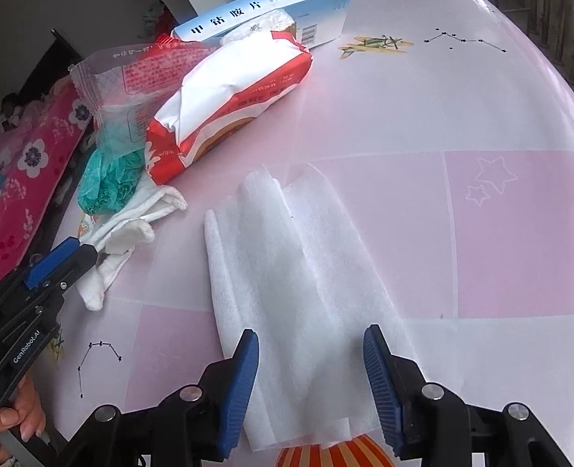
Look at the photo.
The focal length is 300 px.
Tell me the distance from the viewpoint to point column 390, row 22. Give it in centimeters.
25.2
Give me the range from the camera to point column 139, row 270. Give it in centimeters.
20.9
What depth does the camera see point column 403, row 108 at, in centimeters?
18.1
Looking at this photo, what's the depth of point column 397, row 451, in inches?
2.3
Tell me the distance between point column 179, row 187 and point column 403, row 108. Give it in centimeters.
18.1
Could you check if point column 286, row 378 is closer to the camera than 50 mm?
No.
